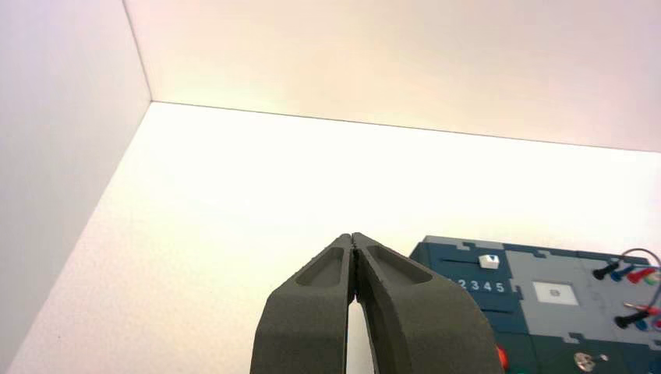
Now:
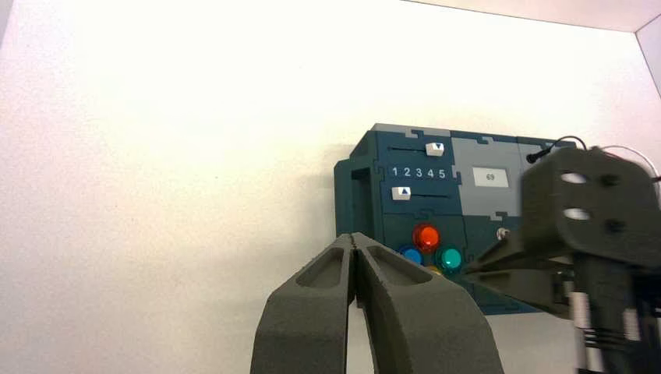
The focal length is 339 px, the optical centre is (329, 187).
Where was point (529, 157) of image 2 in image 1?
[596, 273]
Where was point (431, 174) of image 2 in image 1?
[488, 287]
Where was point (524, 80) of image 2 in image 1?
[574, 198]
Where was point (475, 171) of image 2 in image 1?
[537, 285]
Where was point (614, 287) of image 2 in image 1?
out of view
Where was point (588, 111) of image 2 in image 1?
[655, 229]
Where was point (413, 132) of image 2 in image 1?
[465, 245]
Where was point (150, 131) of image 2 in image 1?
[217, 240]
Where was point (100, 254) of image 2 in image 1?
[154, 358]
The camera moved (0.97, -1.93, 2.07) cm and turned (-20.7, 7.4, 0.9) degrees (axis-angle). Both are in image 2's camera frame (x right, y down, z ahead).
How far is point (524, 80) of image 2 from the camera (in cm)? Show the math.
Match in image 1: (574, 198)
Lens distortion: small
Corrected for the turn = (574, 198) rotated by (20.7, -7.4, -0.9) degrees = (523, 72)
Disparity in y = 72 − 80 = -8 px, too small to triangulate
Depth ≈ 60.1 cm
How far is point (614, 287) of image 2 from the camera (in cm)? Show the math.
Match in image 1: out of view, so can't triangulate
Depth ≈ 16.1 cm
